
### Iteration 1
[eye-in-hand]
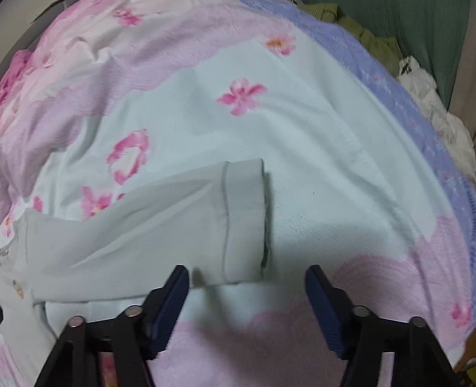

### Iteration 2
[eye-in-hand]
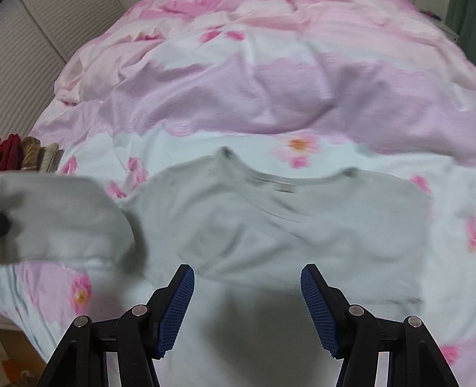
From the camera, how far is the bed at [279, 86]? roughly 247 millimeters
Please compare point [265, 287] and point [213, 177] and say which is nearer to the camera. point [265, 287]
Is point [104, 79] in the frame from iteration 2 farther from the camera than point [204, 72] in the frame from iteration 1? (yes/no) yes
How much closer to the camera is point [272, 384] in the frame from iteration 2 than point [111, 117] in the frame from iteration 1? 58 millimeters
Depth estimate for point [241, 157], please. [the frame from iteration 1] roughly 162 millimeters
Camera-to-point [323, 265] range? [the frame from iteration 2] roughly 199 millimeters
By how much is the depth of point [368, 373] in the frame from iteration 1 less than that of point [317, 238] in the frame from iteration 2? 173 millimeters
